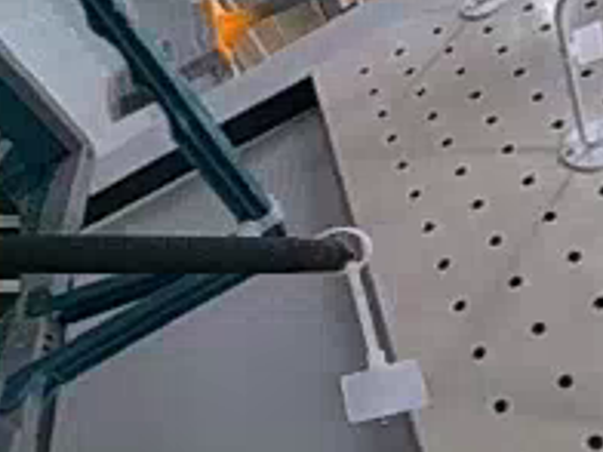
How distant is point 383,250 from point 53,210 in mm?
177

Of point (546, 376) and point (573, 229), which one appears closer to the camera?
point (546, 376)

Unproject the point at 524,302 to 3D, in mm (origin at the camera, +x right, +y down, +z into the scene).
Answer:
(104, 36, 312)

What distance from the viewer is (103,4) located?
0.175m

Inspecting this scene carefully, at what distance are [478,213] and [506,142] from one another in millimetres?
51

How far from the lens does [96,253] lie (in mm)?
138

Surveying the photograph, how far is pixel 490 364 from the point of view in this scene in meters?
0.301

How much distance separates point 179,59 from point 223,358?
7.95 inches

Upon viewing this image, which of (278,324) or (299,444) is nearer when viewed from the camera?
(299,444)

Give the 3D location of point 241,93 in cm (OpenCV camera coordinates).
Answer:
(-5.3, -11.5, 58.6)

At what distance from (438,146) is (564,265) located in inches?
4.81

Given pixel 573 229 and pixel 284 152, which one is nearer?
pixel 573 229

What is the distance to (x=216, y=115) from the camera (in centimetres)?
58.1

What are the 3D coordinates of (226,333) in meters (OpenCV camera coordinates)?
(-0.050, 0.071, 0.436)

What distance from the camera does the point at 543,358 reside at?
29.0 cm

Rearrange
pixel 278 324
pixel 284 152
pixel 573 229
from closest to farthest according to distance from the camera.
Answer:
pixel 573 229 → pixel 278 324 → pixel 284 152

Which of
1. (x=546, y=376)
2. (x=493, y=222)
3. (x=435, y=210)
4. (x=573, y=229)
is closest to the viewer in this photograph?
(x=546, y=376)

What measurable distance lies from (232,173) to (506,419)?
0.531 ft

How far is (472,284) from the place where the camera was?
1.091 ft

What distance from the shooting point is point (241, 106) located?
0.564 meters

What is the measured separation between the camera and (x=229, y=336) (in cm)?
43.3

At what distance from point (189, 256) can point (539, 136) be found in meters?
0.282

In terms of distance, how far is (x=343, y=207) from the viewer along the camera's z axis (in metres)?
0.456
